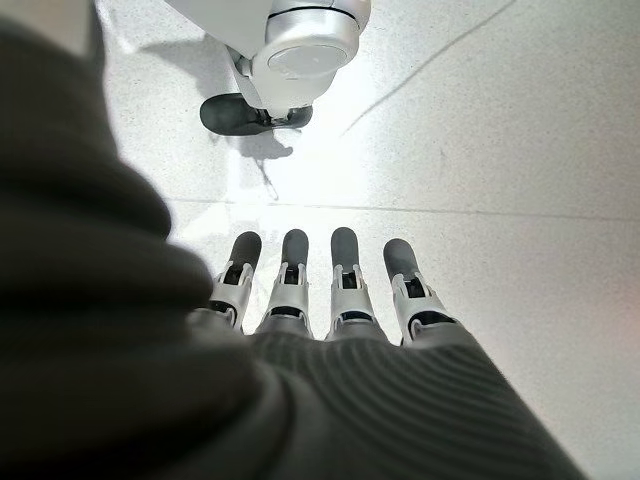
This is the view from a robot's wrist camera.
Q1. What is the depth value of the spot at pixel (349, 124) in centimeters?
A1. 50.3 centimetres

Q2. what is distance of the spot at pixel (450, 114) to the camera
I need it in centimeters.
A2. 50.2 centimetres

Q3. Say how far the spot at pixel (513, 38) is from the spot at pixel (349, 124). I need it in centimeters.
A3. 29.4 centimetres

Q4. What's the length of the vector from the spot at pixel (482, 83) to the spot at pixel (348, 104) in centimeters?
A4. 22.4 centimetres

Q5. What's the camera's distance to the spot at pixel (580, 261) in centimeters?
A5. 56.1 centimetres

